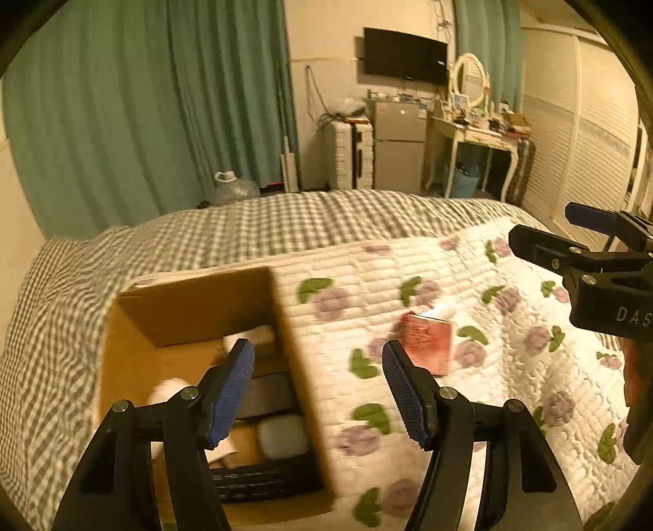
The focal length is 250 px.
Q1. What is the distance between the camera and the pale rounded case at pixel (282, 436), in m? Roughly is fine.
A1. About 0.21m

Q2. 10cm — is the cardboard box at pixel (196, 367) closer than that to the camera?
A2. No

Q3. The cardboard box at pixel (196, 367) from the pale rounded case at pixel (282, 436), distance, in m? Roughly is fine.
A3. About 0.13m

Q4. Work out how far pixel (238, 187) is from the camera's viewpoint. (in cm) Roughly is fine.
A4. About 140cm

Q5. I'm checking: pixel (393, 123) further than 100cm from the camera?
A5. Yes

